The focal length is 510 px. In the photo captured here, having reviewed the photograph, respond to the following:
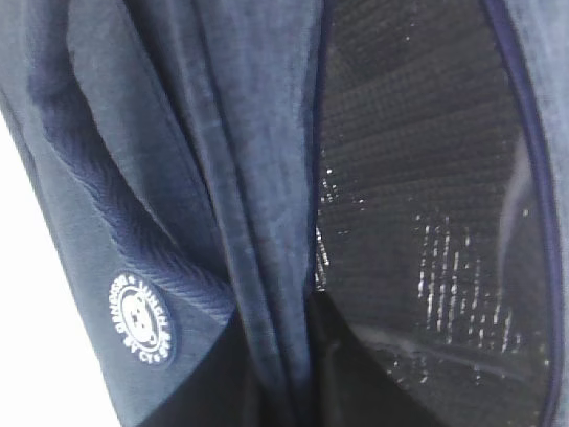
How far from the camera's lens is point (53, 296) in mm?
268

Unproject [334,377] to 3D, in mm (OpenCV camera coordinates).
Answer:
(8, 26, 83)

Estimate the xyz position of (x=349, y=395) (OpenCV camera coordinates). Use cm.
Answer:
(1.0, 2.7, 7.8)

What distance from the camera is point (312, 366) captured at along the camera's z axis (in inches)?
3.39

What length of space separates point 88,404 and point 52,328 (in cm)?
4.4

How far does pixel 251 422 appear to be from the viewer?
2.77 inches

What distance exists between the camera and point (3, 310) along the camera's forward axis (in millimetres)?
259

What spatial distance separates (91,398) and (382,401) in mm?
237

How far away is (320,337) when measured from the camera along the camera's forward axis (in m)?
0.095

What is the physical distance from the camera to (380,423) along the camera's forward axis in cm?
7.0

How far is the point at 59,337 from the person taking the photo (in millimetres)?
268

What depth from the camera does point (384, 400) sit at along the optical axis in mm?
77

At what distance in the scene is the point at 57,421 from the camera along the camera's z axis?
266mm

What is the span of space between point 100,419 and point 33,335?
5.6 centimetres

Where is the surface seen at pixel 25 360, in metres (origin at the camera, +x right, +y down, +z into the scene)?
(-0.130, 0.073, 0.261)
